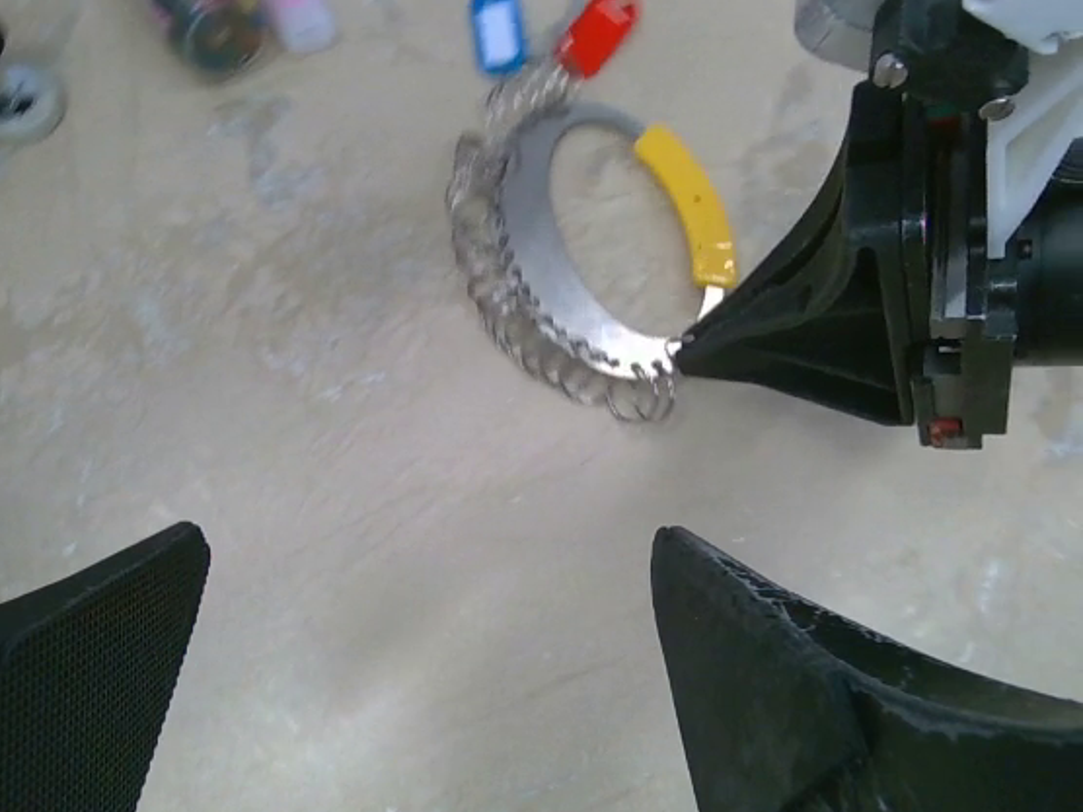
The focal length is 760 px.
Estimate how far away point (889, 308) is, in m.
0.189
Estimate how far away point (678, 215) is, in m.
0.328
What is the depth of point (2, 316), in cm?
30.9
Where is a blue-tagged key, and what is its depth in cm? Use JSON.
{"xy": [495, 14], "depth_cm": 33.8}
